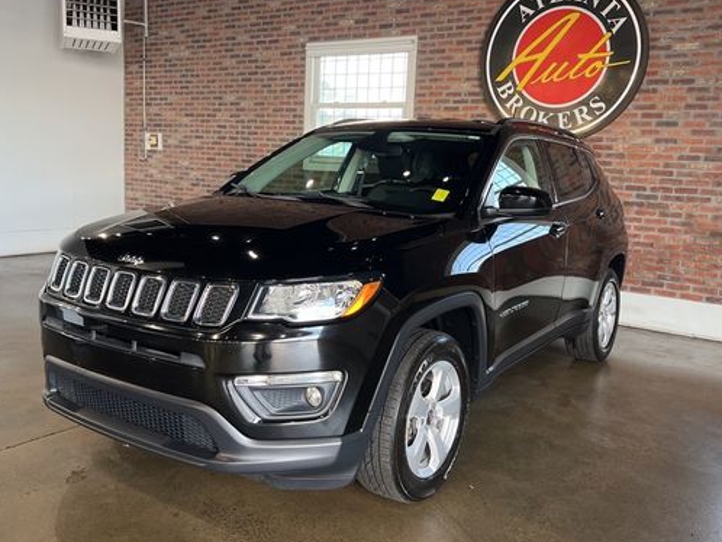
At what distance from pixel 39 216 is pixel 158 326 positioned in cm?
766

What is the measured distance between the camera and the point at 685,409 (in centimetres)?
396

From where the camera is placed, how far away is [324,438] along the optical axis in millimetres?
2195

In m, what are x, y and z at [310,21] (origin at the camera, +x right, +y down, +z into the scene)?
(-0.57, -2.88, 7.67)

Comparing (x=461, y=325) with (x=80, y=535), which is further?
(x=461, y=325)

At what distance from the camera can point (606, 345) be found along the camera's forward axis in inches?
192

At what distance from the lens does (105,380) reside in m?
2.36

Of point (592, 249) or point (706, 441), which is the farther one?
point (592, 249)

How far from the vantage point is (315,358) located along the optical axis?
7.00ft

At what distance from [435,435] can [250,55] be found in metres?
6.61

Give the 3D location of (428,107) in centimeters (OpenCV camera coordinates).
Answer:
(70, -169, 693)

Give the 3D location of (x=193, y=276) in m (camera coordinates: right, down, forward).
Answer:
(-0.55, 0.02, 2.19)

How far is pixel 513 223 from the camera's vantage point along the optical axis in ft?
10.2

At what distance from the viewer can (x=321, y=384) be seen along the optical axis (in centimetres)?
216

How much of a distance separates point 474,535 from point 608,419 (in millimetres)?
1558

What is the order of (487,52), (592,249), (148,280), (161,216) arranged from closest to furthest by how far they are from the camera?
(148,280)
(161,216)
(592,249)
(487,52)

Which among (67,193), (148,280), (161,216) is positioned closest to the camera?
(148,280)

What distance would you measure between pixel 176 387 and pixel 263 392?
0.29 m

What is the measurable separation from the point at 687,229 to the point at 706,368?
145 centimetres

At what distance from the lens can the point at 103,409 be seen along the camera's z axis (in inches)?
96.5

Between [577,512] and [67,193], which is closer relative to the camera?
[577,512]

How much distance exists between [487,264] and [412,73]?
461 cm

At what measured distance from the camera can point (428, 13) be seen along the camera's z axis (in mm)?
6831
